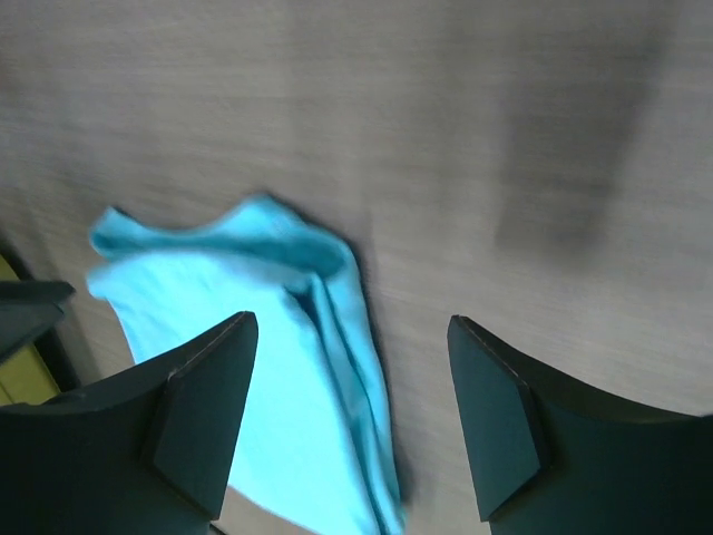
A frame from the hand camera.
Measured left/right from the fingertips, the turquoise cloth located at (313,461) sits 1 inch to the left.
